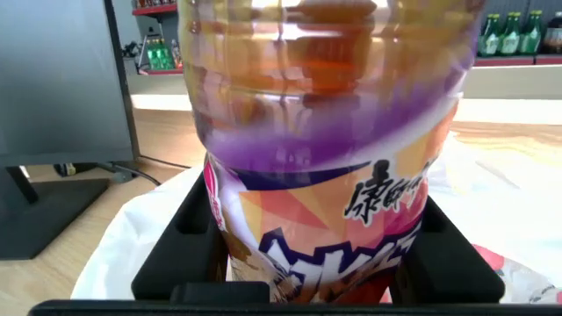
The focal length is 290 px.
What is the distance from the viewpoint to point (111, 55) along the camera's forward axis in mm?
340

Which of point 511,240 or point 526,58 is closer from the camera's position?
point 511,240

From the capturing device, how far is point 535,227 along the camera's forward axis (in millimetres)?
185

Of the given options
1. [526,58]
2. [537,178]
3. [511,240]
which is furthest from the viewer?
[526,58]

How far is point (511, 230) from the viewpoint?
0.183m

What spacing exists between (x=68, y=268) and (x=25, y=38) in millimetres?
284

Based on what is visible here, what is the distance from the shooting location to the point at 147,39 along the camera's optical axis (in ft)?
5.420

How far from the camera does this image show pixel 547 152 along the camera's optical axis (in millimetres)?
313

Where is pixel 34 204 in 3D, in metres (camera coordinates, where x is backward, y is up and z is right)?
(-0.466, -0.074, -0.397)

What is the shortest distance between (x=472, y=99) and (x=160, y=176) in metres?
0.483

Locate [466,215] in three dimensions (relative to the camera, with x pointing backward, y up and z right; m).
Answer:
(-0.184, -0.036, 0.119)

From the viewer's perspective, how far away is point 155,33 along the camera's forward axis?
169.2cm

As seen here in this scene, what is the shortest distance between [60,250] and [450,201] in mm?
458

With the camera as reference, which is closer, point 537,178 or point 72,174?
point 537,178

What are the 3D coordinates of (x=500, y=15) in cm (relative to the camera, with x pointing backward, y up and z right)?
(-136.6, 68.1, 104.7)

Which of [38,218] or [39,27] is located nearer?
[39,27]

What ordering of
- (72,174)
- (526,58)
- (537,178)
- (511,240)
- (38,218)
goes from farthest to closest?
(526,58) > (72,174) > (38,218) > (537,178) > (511,240)

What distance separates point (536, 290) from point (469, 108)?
14.5 centimetres

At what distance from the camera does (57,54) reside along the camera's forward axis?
347 millimetres

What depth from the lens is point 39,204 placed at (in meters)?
0.462

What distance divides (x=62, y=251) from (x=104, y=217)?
0.070 meters

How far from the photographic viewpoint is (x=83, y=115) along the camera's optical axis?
0.360 meters

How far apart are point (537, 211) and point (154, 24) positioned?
6.338ft
